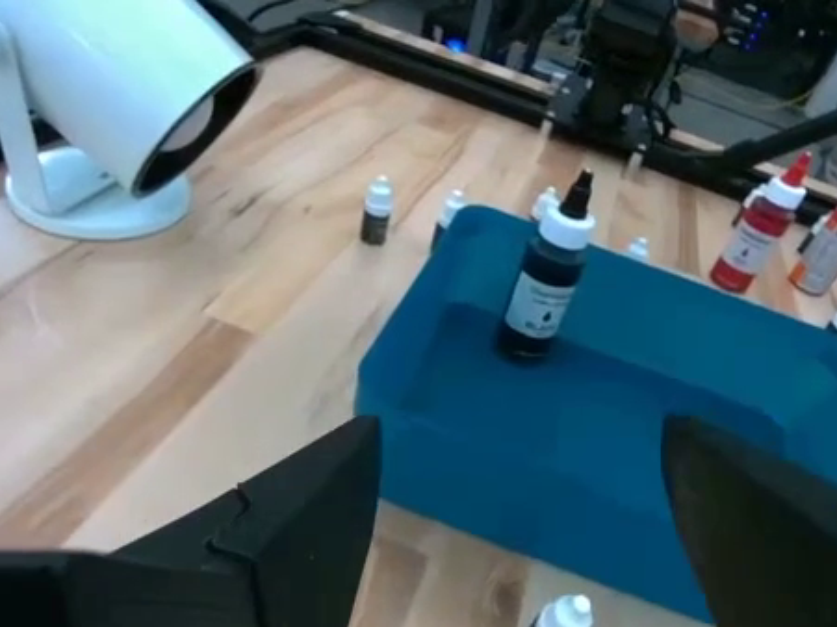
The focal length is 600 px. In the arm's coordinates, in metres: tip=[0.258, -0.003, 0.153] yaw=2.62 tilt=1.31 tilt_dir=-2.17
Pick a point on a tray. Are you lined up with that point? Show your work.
Tray: at (513, 538)
Going straight down, the gripper lands: below the picture
Gap right in the picture ~ 0.050 m
Gap up in the picture ~ 0.090 m
Picture right, in the arm's axes = (cos(yaw), sin(yaw)) = (cos(2.62), sin(2.62)) = (-0.867, 0.498)
Picture up, in the arm's axes = (-sin(yaw), cos(yaw)) = (-0.498, -0.867)
Move = gap right * picture right + gap up * picture up = 0.050 * (-0.867, 0.498) + 0.090 * (-0.498, -0.867) = (-0.088, -0.053) m
Target = tip + move = (0.258, -0.003) + (-0.088, -0.053) = (0.170, -0.056) m
Length of the move = sqrt((-0.088)**2 + (-0.053)**2) = 0.103 m
Lined up (within 0.02 m)? 0.103 >= 0.02, so no
